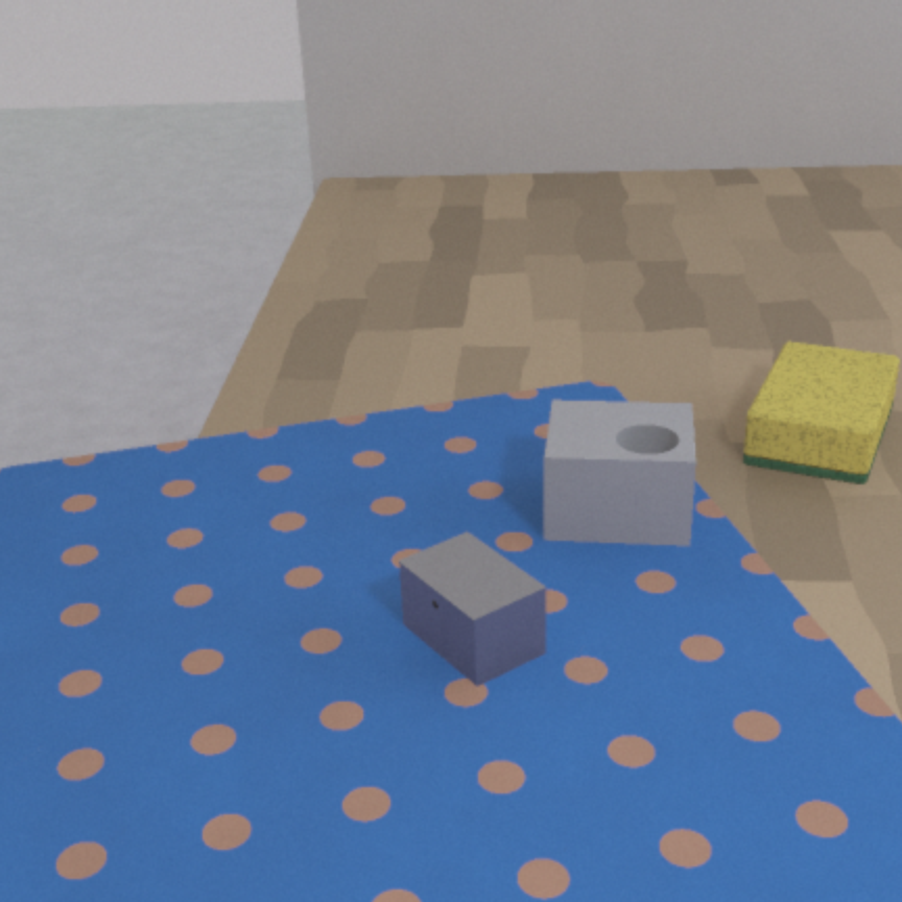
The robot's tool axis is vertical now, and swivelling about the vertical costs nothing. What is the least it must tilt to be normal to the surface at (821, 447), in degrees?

90

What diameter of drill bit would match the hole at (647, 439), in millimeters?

33

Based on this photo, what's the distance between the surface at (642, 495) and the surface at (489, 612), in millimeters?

139

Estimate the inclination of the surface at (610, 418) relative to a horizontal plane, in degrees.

0

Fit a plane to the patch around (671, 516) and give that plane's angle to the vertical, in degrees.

0

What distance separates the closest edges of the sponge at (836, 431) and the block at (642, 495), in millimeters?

42

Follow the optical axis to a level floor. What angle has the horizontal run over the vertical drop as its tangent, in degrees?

61

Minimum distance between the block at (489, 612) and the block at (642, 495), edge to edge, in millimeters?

65

